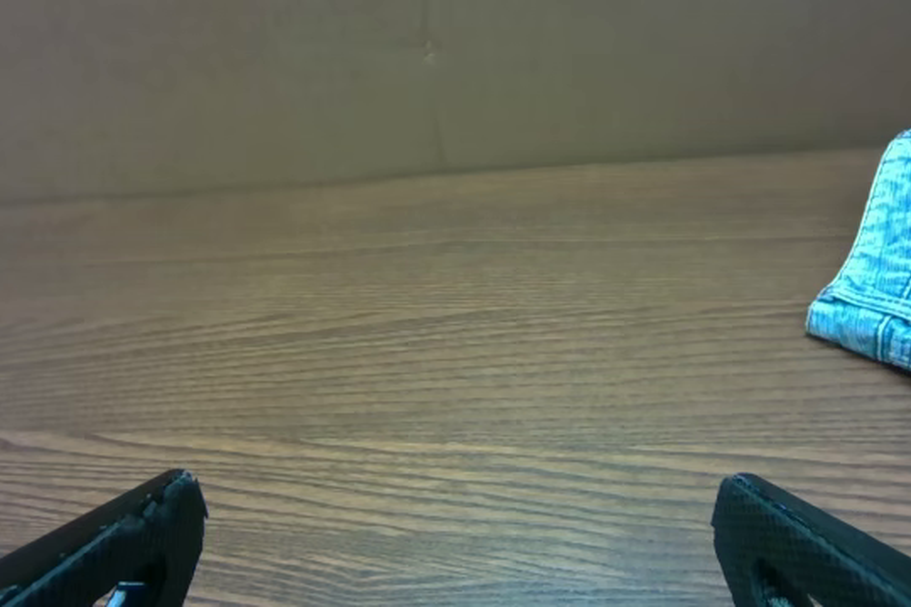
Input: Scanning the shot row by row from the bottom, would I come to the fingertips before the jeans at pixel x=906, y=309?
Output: yes
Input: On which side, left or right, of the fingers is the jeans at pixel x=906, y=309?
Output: right
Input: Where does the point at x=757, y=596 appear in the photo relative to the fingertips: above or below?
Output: below
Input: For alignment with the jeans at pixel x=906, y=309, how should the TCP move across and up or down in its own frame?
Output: right: 23.7cm, down: 5.2cm
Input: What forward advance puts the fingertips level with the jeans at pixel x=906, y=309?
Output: 19.0cm
